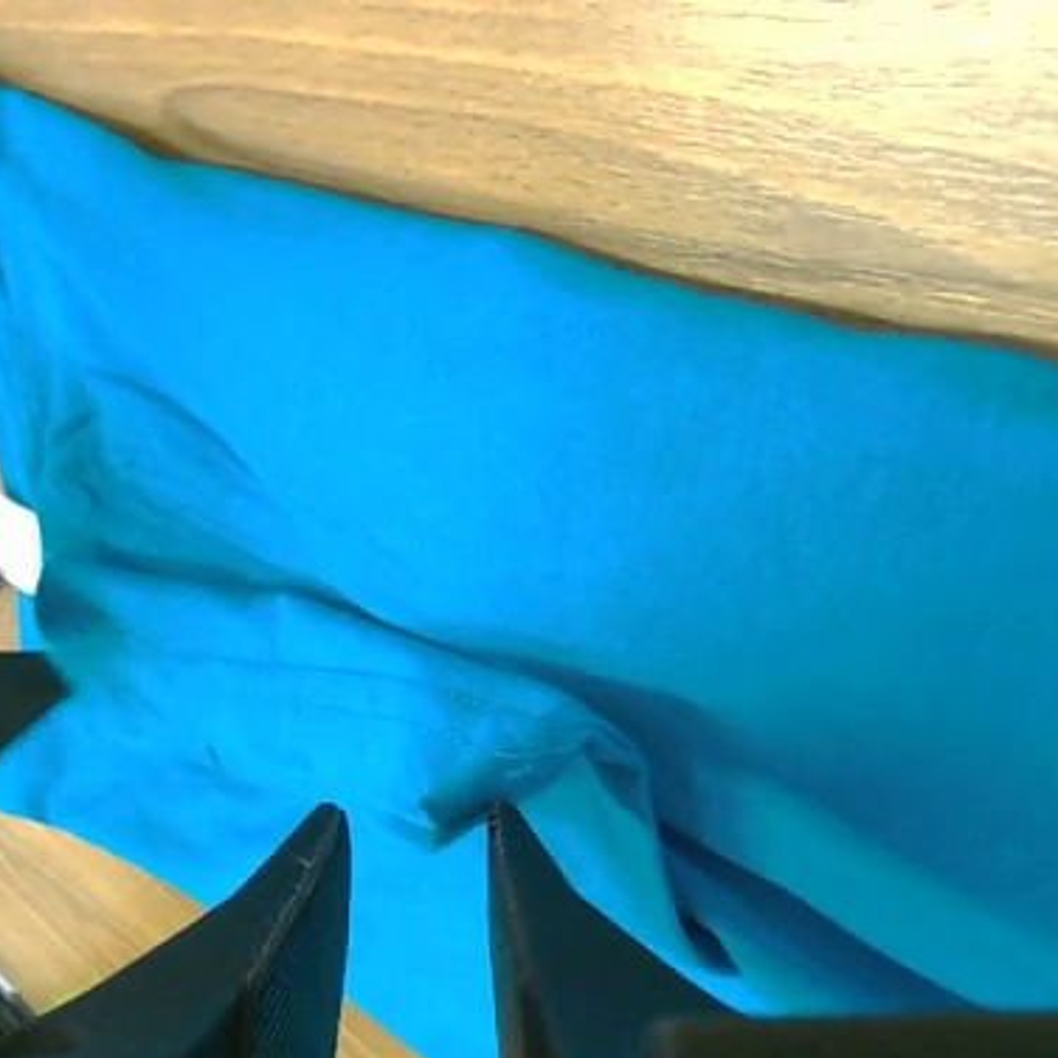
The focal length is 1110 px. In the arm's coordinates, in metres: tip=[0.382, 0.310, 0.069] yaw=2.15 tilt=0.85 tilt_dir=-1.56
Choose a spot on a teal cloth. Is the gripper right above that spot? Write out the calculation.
Teal cloth: pixel (904, 673)
Going straight down, the gripper lands at: (556, 744)
Error right in the picture ≈ 0.048 m
Error up in the picture ≈ 0.026 m
Picture right, in the arm's axes = (cos(yaw), sin(yaw)) = (cos(2.15), sin(2.15)) = (-0.547, 0.837)
Picture up, in the arm's axes = (-sin(yaw), cos(yaw)) = (-0.837, -0.547)
Move = error right * picture right + error up * picture up = 0.048 * (-0.547, 0.837) + 0.026 * (-0.837, -0.547) = (-0.048, 0.026) m
New position = tip + move = (0.382, 0.310) + (-0.048, 0.026) = (0.334, 0.336) m
Length of the move = sqrt((-0.048)^2 + 0.026^2) = 0.055 m
Lined up (within 0.02 m)? 0.055 >= 0.02, so no
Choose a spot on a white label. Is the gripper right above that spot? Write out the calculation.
White label: pixel (9, 519)
Going straight down, the gripper lands at: (556, 744)
Error right in the picture ≈ -0.207 m
Error up in the picture ≈ -0.010 m, after correcting for the viewing angle (in raw pixels, the point is above the landing spot)
Picture right, in the arm's axes = (cos(yaw), sin(yaw)) = (cos(2.15), sin(2.15)) = (-0.547, 0.837)
Picture up, in the arm's axes = (-sin(yaw), cos(yaw)) = (-0.837, -0.547)
Move = error right * picture right + error up * picture up = -0.207 * (-0.547, 0.837) + (-0.010) * (-0.837, -0.547) = (0.122, -0.168) m
New position = tip + move = (0.382, 0.310) + (0.122, -0.168) = (0.504, 0.142) m
Length of the move = sqrt(0.122^2 + (-0.168)^2) = 0.208 m
Lined up (within 0.02 m)? 0.208 >= 0.02, so no
